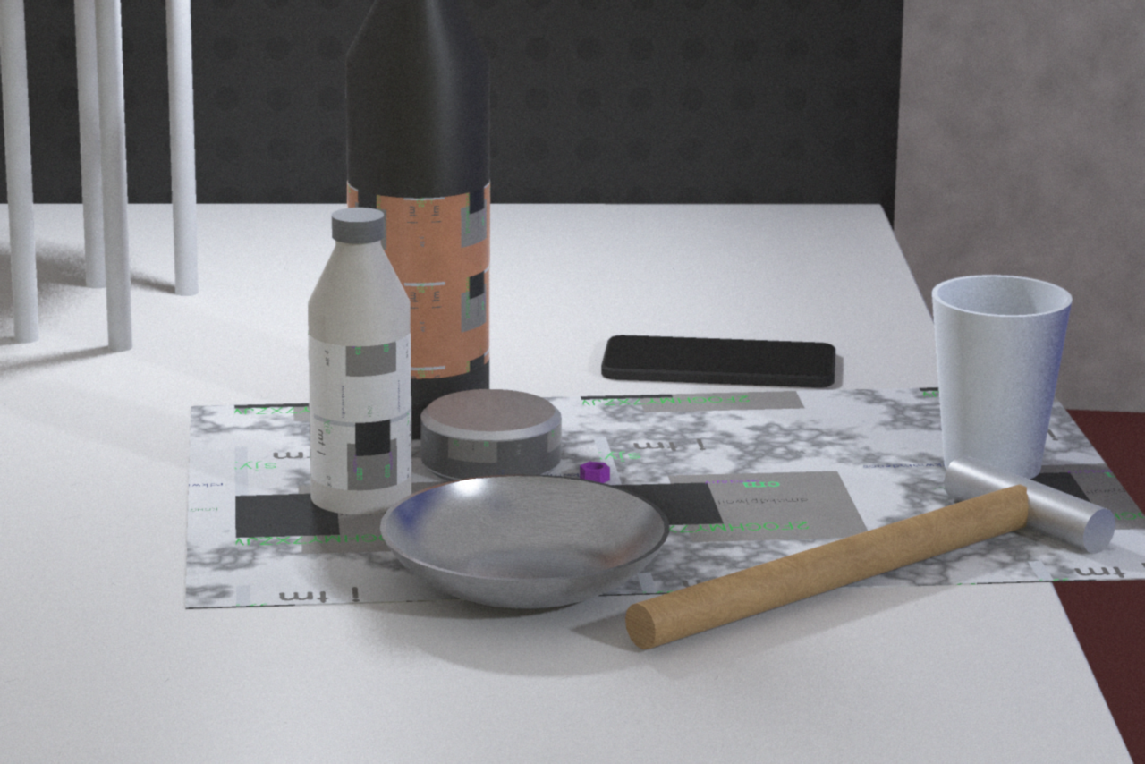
What's farther from the viewpoint: the hammer at (878, 551) or point (938, 412)?

The more distant is point (938, 412).

What's farther from the viewpoint: the bottle at (359, 373) or point (301, 345)?

The more distant is point (301, 345).

What's farther from the viewpoint: point (815, 208) or the can at (490, 435)?

The more distant is point (815, 208).

distance from camera to the nut at (595, 471) (cm)?

Somewhere near 190cm.

